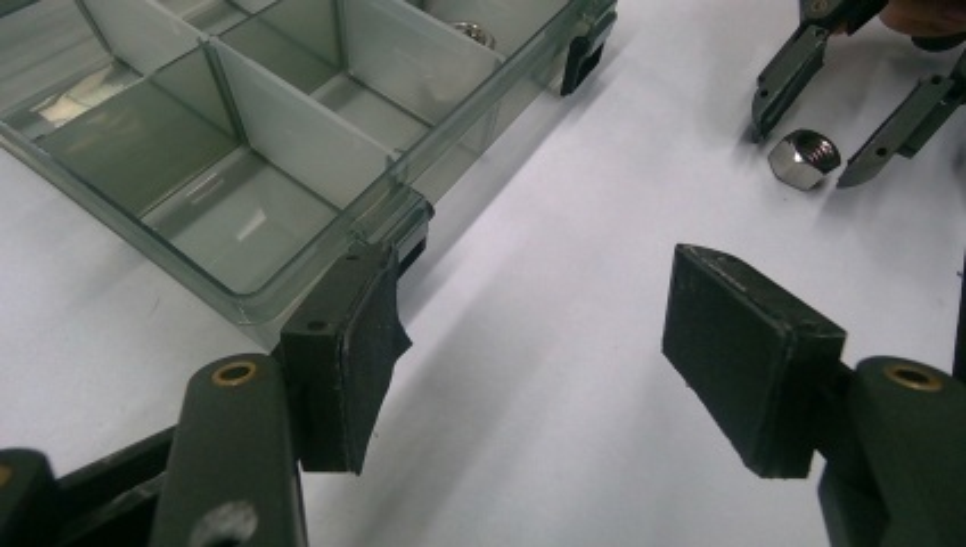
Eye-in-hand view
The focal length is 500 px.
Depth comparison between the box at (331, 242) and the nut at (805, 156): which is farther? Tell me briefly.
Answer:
The nut is the farther one.
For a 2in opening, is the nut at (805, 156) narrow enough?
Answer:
yes
